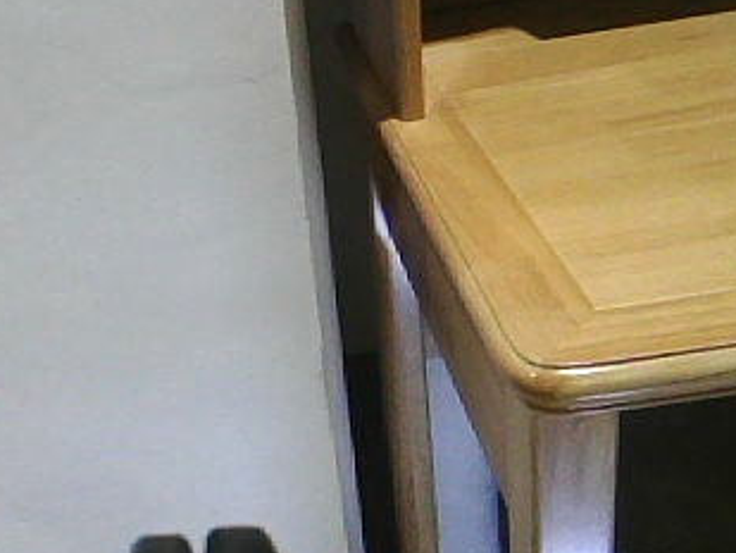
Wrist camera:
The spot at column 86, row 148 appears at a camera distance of seventy-three centimetres.
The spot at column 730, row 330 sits fifty-two centimetres from the camera.
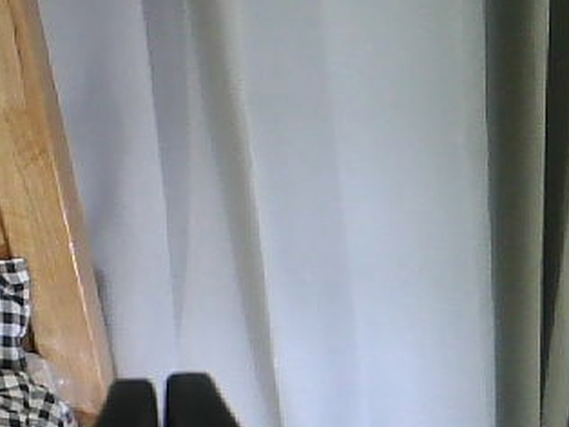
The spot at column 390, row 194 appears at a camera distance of ninety-one centimetres.
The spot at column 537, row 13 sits ninety-four centimetres from the camera.
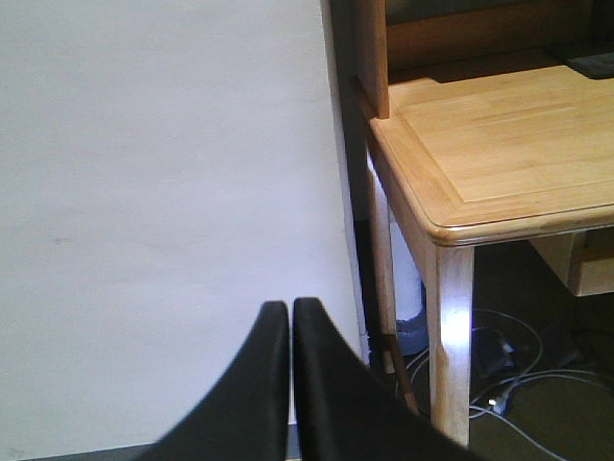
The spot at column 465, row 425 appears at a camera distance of sixty-nine centimetres.
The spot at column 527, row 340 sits one hundred thirty-six centimetres from the camera.
